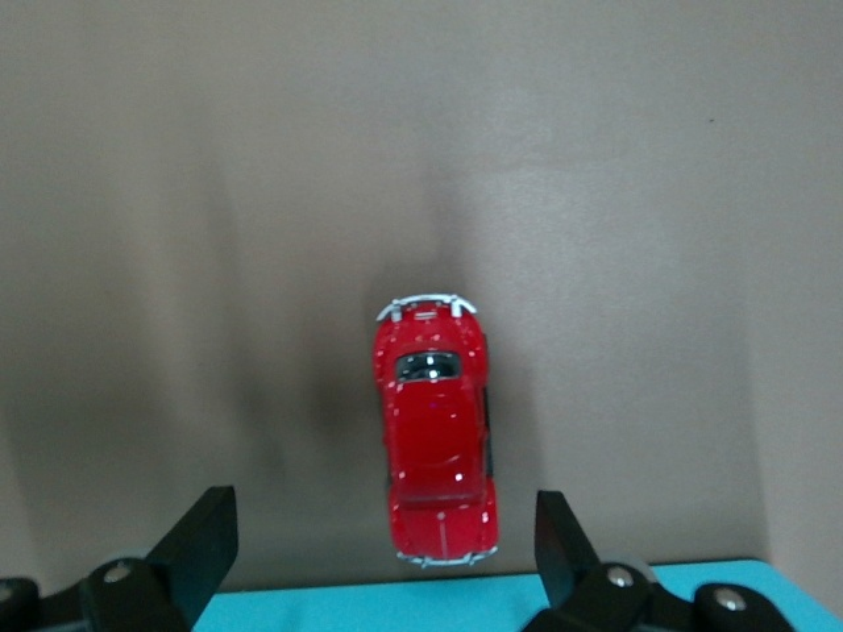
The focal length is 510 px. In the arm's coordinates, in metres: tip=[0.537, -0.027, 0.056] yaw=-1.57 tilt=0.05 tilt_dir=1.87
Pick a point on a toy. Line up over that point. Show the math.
Toy: pixel (436, 435)
Going straight down, the gripper lands at: (399, 466)
Offset right in the image ≈ 0.014 m
Offset up in the image ≈ 0.013 m
Image right, in the arm's axes = (cos(yaw), sin(yaw)) = (cos(-1.57), sin(-1.57)) = (0.001, -1.000)
Image up, in the arm's axes = (-sin(yaw), cos(yaw)) = (1.000, 0.001)
Move = offset right · image right + offset up · image up = 0.014 · (0.001, -1.000) + 0.013 · (1.000, 0.001) = (0.013, -0.014) m
Target = tip + move = (0.537, -0.027) + (0.013, -0.014) = (0.550, -0.041) m
Length of the move = √(0.013² + (-0.014)²) = 0.019 m
Lined up before moving (within 0.02 m)? 0.019 < 0.02, so yes
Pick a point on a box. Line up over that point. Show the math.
Box: pixel (501, 608)
Going straight down, the gripper lands at: (399, 466)
Offset right in the image ≈ 0.040 m
Offset up in the image ≈ -0.065 m
Image right, in the arm's axes = (cos(yaw), sin(yaw)) = (cos(-1.57), sin(-1.57)) = (0.001, -1.000)
Image up, in the arm's axes = (-sin(yaw), cos(yaw)) = (1.000, 0.001)
Move = offset right · image right + offset up · image up = 0.040 · (0.001, -1.000) + (-0.065) · (1.000, 0.001) = (-0.065, -0.040) m
Target = tip + move = (0.537, -0.027) + (-0.065, -0.040) = (0.472, -0.067) m
Length of the move = √((-0.065)² + (-0.040)²) = 0.076 m
Lined up before moving (within 0.02 m)? 0.076 ≥ 0.02, so no
